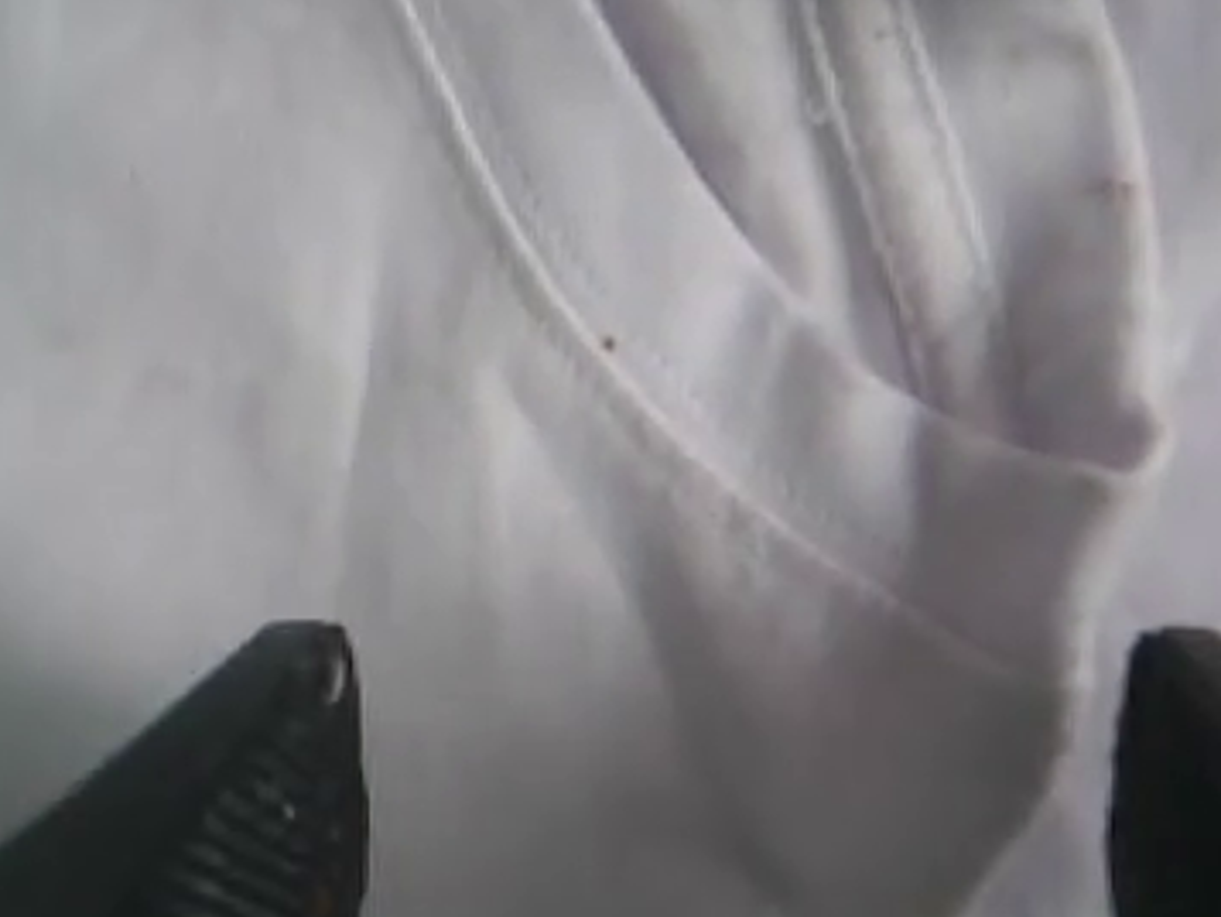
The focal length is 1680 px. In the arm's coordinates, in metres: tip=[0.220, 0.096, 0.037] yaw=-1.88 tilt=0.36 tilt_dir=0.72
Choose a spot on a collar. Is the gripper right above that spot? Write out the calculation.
Collar: at (678, 429)
Going straight down, the gripper lands at: (851, 555)
Error right in the picture ≈ -0.017 m
Error up in the picture ≈ 0.010 m
Picture right, in the arm's axes = (cos(yaw), sin(yaw)) = (cos(-1.88), sin(-1.88)) = (-0.304, -0.953)
Picture up, in the arm's axes = (-sin(yaw), cos(yaw)) = (0.953, -0.304)
Move = error right * picture right + error up * picture up = -0.017 * (-0.304, -0.953) + 0.010 * (0.953, -0.304) = (0.015, 0.013) m
New position = tip + move = (0.220, 0.096) + (0.015, 0.013) = (0.235, 0.109) m
Length of the move = sqrt(0.015^2 + 0.013^2) = 0.01985 m
Lined up (within 0.02 m)? 0.01985 < 0.02, so yes
